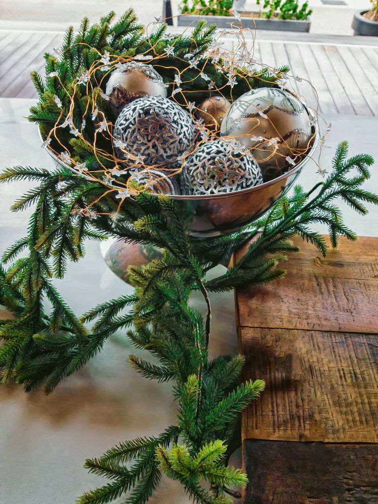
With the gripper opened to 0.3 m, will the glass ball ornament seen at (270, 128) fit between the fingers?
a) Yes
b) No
a
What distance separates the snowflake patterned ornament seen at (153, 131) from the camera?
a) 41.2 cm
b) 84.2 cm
b
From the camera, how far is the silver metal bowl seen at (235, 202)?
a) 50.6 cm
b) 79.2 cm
b
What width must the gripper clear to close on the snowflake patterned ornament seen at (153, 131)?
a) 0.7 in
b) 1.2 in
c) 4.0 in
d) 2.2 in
c
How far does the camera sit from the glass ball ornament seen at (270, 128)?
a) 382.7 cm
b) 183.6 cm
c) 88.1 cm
c
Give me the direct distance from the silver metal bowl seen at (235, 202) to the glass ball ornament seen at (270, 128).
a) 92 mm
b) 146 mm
b
